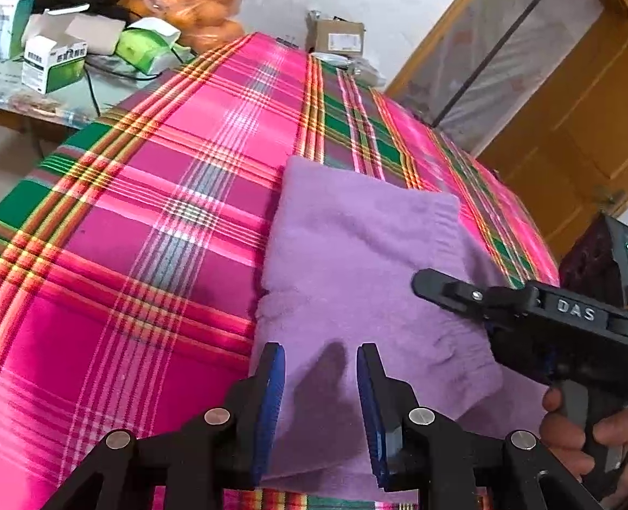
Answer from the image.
Comparing how far point (293, 386) and point (592, 179) are from the camera, the farther is point (592, 179).
The depth of point (73, 272) is 13 cm.
Between point (247, 412) and point (460, 303), the one more in the foreground is point (247, 412).
Comparing point (561, 213) and point (490, 59), the smaller distance from the camera belongs to point (561, 213).
